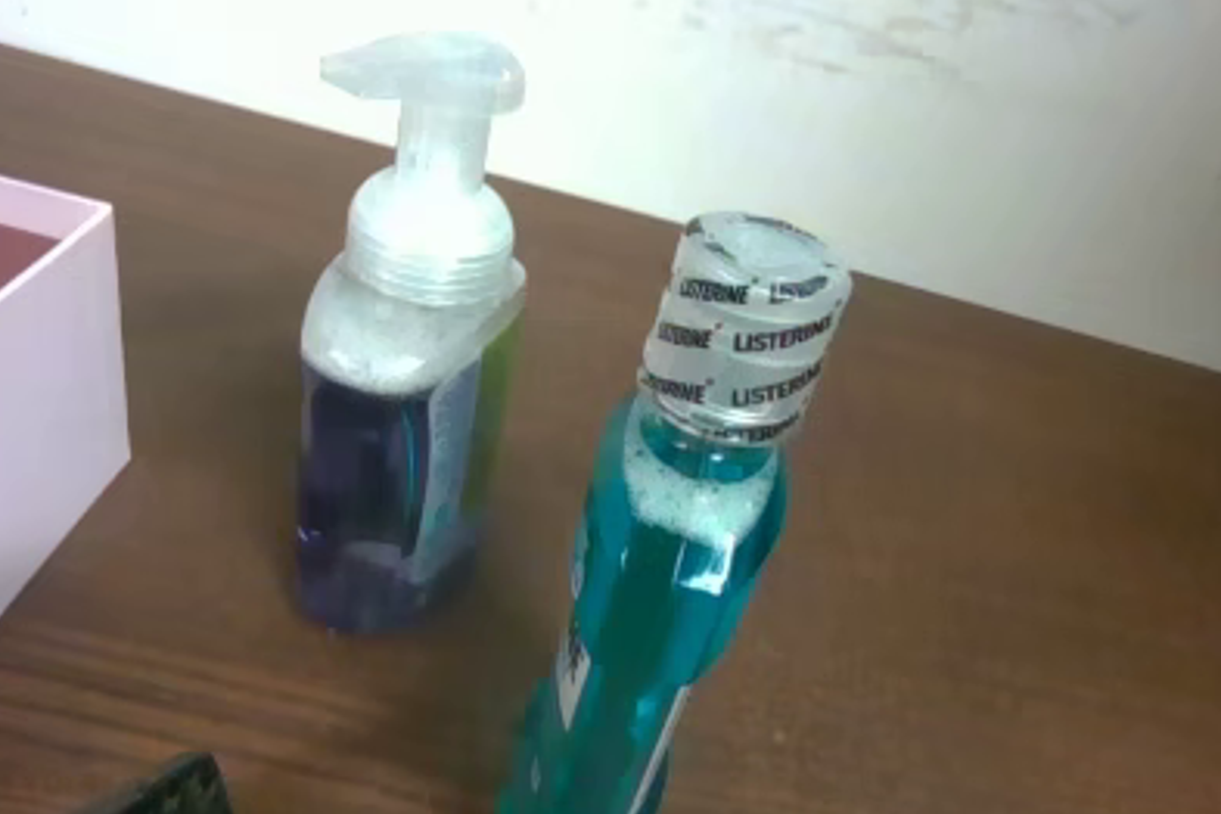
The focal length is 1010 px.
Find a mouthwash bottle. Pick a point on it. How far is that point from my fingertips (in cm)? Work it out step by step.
Where the fingertips would meet: at (713, 809), depth ≈ 9.5 cm
Mouthwash bottle: at (685, 498), depth ≈ 17.9 cm
Ahead = object depth - fingertip depth = 17.9 - 9.5 = 8.4 cm
Right of the fingertips ≈ -0.5 cm
Down from the fingertips ≈ -2.4 cm
Straight-line distance = √(ahead² + right² + down²) = √(8.4² + (-0.5)² + (-2.4)²) = 8.8 cm
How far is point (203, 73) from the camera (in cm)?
56.8
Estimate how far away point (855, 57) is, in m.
0.56
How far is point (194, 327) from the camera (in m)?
0.40
